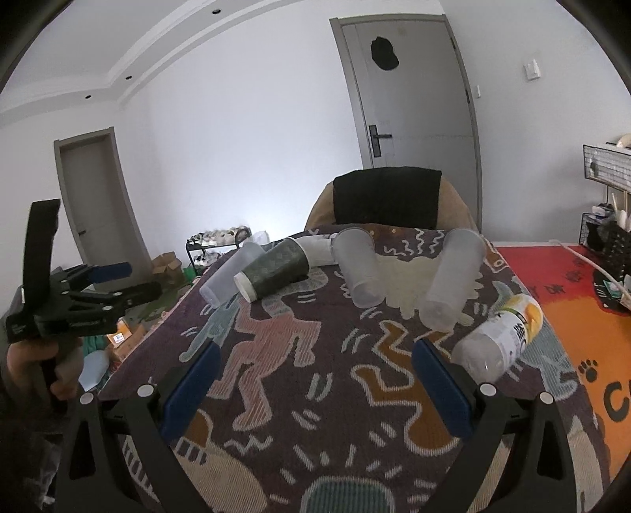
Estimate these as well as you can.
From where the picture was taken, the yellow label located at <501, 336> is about 18.2cm away.
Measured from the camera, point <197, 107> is 156.8cm away.
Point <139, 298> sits 16.9cm from the camera.
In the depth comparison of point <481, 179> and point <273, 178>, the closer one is point <481, 179>.
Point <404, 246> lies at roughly 52.2cm from the camera.
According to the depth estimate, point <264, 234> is 203.5cm from the camera.
